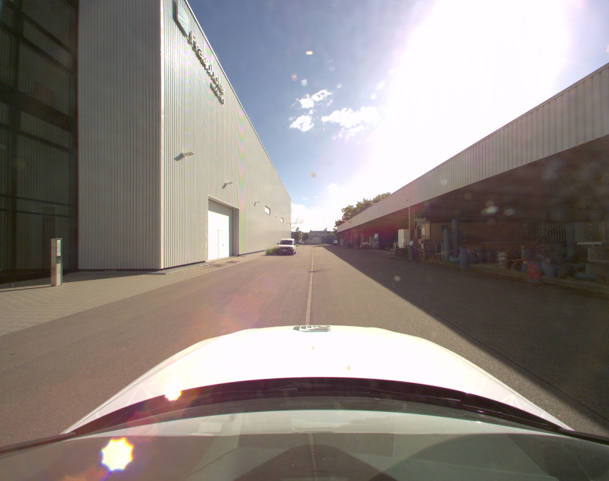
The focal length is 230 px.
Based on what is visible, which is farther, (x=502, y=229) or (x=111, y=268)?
(x=502, y=229)

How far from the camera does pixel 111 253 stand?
10425mm

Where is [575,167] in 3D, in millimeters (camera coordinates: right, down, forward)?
(14100, -3752, 12053)

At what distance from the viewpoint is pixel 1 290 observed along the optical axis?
6.76 m

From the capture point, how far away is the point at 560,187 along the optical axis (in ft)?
51.2

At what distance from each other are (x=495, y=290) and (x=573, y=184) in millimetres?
15704

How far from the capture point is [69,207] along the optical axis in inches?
411

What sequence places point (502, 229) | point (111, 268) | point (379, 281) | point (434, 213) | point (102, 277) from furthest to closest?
point (434, 213), point (502, 229), point (111, 268), point (102, 277), point (379, 281)

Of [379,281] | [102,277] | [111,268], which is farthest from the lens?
[111,268]

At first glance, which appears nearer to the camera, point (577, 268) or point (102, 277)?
point (577, 268)

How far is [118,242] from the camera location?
10430 mm

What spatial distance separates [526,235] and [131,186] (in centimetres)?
2815

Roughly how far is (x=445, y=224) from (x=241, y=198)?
59.0ft

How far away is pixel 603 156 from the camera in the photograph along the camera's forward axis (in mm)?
10359

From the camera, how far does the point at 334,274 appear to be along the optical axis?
10.3 meters

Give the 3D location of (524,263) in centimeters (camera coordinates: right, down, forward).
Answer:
(695, 76, 735)

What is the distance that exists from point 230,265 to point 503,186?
1920 cm

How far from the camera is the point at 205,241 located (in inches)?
575

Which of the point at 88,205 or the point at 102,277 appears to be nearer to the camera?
the point at 102,277

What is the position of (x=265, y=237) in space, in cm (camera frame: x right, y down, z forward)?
(-622, -29, 3261)

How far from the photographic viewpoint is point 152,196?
34.1 feet

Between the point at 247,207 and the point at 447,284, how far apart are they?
20273 millimetres

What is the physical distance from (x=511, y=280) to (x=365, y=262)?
26.3 ft
